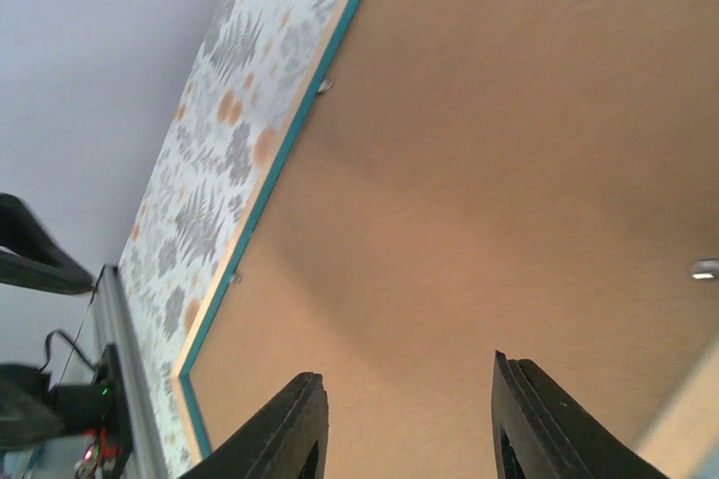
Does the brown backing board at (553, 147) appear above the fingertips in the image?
Yes.
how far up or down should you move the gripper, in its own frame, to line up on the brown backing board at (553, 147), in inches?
Go 1.2in up.
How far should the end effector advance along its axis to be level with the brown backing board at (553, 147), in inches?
Around 4.6in to go.
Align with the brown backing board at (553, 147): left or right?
Going by the photo, right.
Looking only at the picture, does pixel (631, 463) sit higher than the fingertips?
No.
